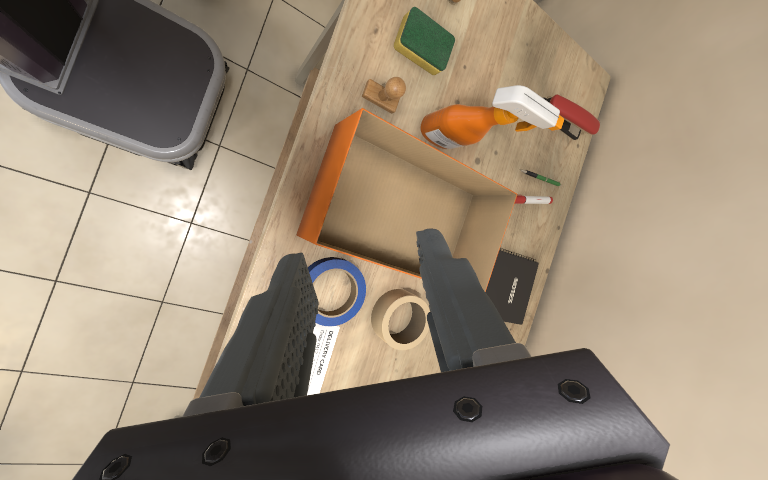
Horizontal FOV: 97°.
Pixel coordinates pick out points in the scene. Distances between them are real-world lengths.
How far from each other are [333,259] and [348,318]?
0.347 feet

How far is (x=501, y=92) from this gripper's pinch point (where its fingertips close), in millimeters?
395

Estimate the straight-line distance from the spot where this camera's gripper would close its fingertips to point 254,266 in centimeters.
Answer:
41.5

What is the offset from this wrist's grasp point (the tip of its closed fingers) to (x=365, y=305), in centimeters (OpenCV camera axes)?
(-2.5, 10.5, 45.9)

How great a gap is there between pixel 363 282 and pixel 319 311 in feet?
0.28

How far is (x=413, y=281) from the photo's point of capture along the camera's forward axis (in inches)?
25.62

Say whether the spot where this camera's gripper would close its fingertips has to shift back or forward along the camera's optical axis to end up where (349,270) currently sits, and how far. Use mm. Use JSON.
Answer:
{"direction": "forward", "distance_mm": 410}

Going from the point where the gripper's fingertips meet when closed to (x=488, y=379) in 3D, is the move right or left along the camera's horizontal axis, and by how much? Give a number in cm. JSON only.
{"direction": "right", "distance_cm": 2.7}

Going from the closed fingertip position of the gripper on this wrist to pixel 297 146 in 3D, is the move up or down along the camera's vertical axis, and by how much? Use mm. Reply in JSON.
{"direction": "up", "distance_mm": 159}

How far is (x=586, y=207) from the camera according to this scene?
2.593ft

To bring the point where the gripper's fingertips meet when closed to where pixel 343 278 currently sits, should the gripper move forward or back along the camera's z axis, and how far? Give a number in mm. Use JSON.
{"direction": "forward", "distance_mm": 434}

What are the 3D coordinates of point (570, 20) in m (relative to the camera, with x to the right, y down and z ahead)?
(0.562, -0.661, 1.020)

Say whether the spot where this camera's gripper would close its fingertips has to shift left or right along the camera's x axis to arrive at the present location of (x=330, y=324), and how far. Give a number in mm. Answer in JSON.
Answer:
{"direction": "left", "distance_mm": 80}

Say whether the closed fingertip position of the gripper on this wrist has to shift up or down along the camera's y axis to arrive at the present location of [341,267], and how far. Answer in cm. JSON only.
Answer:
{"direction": "down", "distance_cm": 3.2}

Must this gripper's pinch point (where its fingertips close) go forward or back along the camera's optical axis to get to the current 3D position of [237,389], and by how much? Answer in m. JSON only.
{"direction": "back", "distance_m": 0.071}

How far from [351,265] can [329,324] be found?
0.339 ft

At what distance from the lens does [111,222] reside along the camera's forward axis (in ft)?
3.69

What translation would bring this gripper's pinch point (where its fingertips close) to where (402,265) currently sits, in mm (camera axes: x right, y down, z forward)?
(43, 35, 478)

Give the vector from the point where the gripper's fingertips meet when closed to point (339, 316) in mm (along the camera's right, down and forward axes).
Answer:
(-66, 115, 412)

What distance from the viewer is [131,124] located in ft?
3.03
